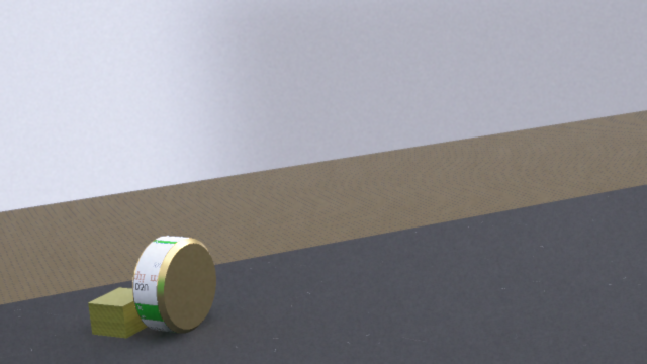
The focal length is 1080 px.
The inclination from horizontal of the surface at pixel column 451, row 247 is 0°.
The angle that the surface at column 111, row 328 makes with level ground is 90°.
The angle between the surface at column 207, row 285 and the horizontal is 90°.
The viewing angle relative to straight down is 78°.
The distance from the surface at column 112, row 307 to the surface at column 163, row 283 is 3 in.
